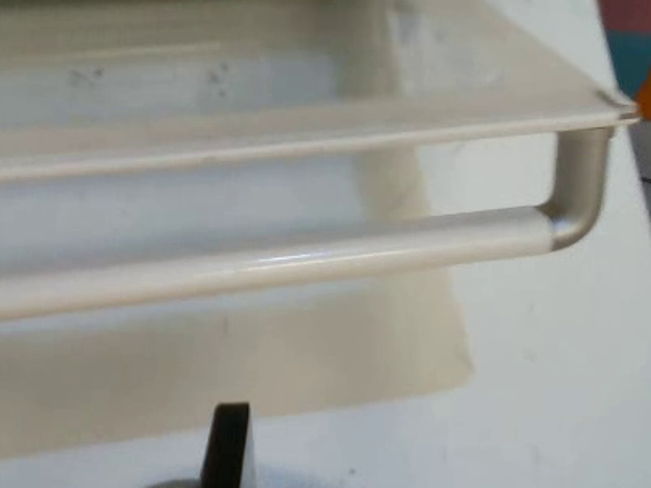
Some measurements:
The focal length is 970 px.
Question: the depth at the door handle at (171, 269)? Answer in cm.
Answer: 33 cm

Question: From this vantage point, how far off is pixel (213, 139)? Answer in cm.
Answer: 32 cm

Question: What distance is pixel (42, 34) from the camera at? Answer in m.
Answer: 0.55 m

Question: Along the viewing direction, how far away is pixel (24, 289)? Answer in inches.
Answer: 13 in

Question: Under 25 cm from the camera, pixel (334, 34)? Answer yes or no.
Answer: No

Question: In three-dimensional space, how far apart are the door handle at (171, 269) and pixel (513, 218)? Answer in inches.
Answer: 5 in

